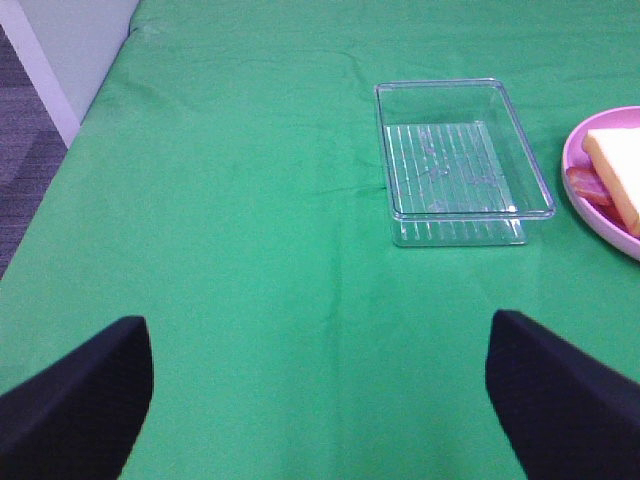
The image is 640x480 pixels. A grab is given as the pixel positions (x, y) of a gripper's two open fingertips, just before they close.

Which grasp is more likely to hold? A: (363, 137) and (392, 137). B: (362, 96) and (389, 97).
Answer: A

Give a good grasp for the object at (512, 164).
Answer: [[362, 163], [397, 147]]

